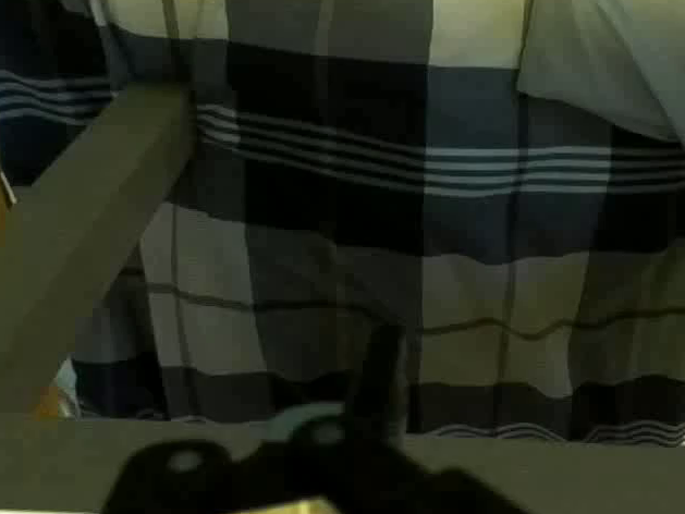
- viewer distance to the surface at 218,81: 652 millimeters
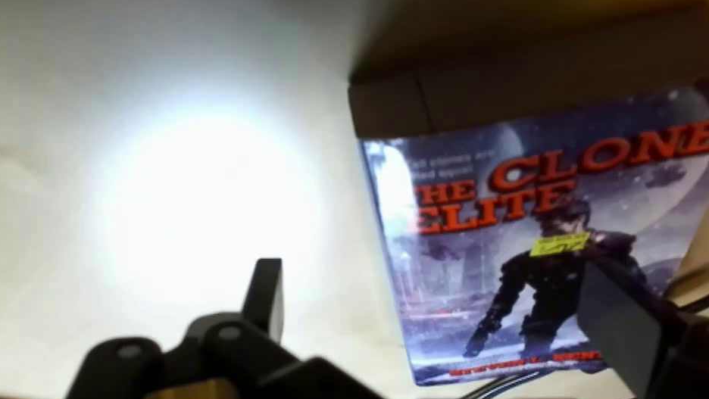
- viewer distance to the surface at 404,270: 194 millimeters
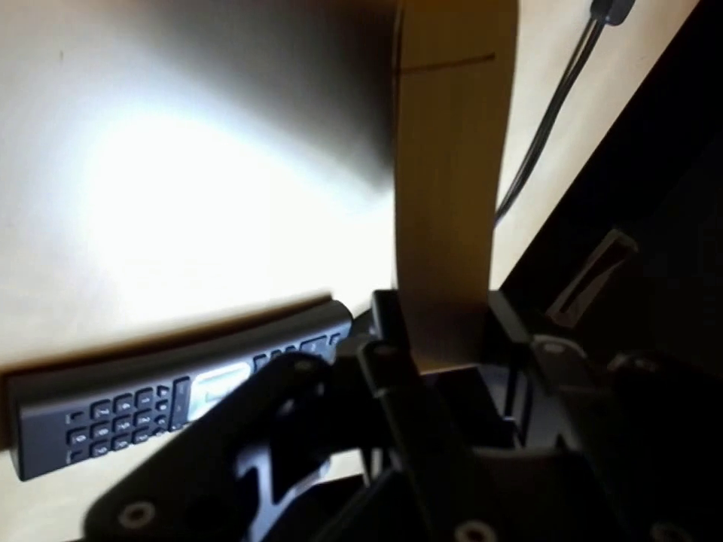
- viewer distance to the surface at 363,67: 267 millimeters
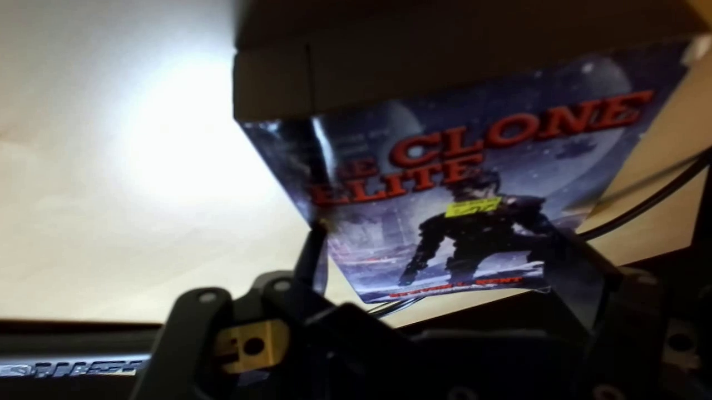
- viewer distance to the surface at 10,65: 107 millimeters
